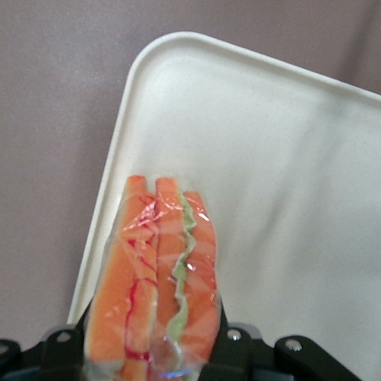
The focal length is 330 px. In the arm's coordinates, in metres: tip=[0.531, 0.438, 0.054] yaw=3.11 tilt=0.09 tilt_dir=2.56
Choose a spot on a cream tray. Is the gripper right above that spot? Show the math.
Cream tray: pixel (297, 189)
Spot straight below the gripper: (159, 304)
Offset right in the image ≈ 0.091 m
Offset up in the image ≈ 0.040 m
Image right, in the arm's axes = (cos(yaw), sin(yaw)) = (cos(3.11), sin(3.11)) = (-1.000, 0.032)
Image up, in the arm's axes = (-sin(yaw), cos(yaw)) = (-0.032, -1.000)
Move = offset right × image right + offset up × image up = 0.091 × (-1.000, 0.032) + 0.040 × (-0.032, -1.000) = (-0.092, -0.037) m
New position = tip + move = (0.531, 0.438) + (-0.092, -0.037) = (0.439, 0.401) m
Distance to move = √((-0.092)² + (-0.037)²) = 0.099 m
Lined up (within 0.02 m)? 0.099 ≥ 0.02, so no
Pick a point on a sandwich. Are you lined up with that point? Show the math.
Sandwich: pixel (158, 285)
Spot straight below the gripper: (159, 304)
Offset right in the image ≈ -0.001 m
Offset up in the image ≈ 0.021 m
Image right, in the arm's axes = (cos(yaw), sin(yaw)) = (cos(3.11), sin(3.11)) = (-1.000, 0.032)
Image up, in the arm's axes = (-sin(yaw), cos(yaw)) = (-0.032, -1.000)
Move = offset right × image right + offset up × image up = -0.001 × (-1.000, 0.032) + 0.021 × (-0.032, -1.000) = (0.000, -0.021) m
New position = tip + move = (0.531, 0.438) + (0.000, -0.021) = (0.531, 0.417) m
Distance to move = √(0.000² + (-0.021)²) = 0.021 m
Lined up (within 0.02 m)? 0.021 ≥ 0.02, so no
